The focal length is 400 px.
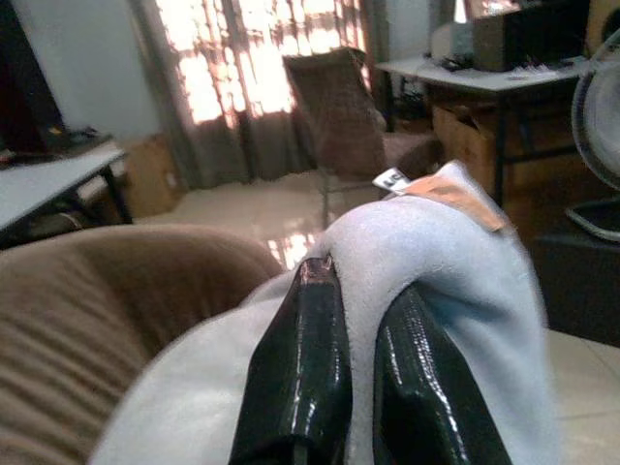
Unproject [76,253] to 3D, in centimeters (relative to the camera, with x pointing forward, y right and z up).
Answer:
(61.7, -37.2, -3.3)

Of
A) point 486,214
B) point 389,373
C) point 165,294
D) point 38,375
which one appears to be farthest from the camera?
point 165,294

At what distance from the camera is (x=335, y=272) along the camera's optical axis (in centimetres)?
8.0

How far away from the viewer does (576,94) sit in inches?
35.85

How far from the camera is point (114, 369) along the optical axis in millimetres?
589

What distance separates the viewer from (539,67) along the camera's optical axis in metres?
1.14

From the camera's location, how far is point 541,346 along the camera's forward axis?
116 mm

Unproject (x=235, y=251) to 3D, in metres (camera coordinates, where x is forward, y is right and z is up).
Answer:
(0.725, -0.142, -0.035)

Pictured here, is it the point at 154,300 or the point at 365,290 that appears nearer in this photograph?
the point at 365,290

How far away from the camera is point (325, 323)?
66mm

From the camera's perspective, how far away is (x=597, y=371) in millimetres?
952

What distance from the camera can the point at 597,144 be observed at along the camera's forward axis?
2.962 ft

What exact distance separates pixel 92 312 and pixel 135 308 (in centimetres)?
6.2

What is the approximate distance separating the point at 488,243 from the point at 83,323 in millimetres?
621

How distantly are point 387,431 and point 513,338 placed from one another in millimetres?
62

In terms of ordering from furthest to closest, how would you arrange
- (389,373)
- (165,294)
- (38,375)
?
(165,294) > (38,375) > (389,373)

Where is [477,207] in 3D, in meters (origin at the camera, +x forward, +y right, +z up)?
(0.129, 0.053, 0.008)

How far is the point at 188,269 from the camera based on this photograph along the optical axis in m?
0.68

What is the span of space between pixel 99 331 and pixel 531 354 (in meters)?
0.63

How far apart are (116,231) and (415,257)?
675 millimetres

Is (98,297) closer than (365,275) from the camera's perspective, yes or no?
No

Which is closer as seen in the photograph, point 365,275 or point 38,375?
point 365,275
